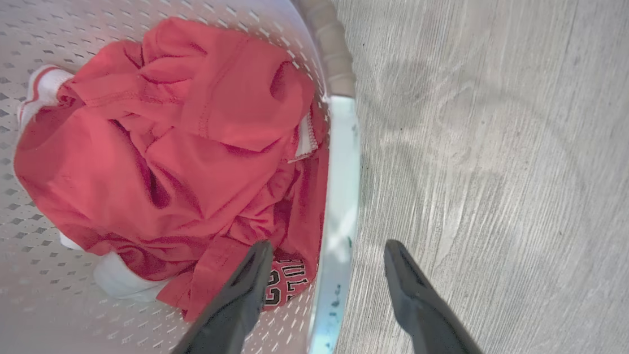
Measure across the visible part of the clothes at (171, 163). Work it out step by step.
True size ≈ 21.6 cm
Endpoints: (156, 298), (187, 20)
Apparent size = sqrt((187 - 156)^2 + (298 - 20)^2) = 280 px
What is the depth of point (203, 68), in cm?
16.7
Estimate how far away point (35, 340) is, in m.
0.181
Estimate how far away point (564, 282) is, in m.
0.270
